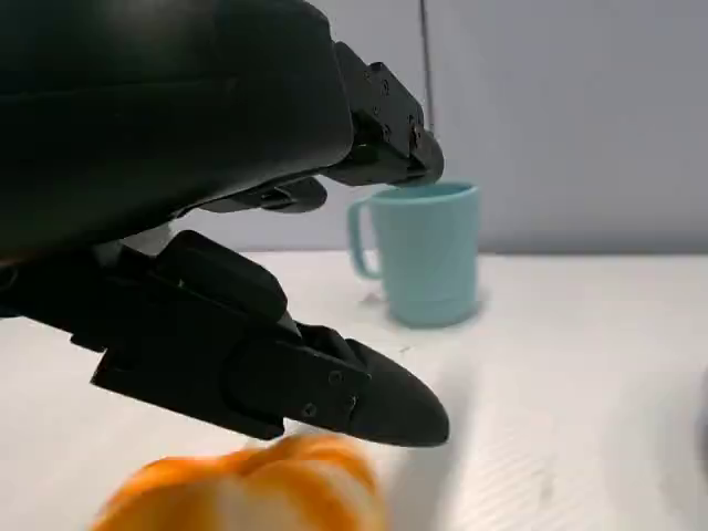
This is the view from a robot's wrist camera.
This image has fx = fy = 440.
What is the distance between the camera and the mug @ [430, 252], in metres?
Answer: Roughly 0.296 metres
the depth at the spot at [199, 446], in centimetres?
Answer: Roughly 22.8 centimetres
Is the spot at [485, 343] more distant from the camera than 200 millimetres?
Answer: Yes
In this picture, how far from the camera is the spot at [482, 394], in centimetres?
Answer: Roughly 23.9 centimetres
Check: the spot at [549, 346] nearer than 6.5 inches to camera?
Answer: No
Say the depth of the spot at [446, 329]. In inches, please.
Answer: Roughly 12.6 inches
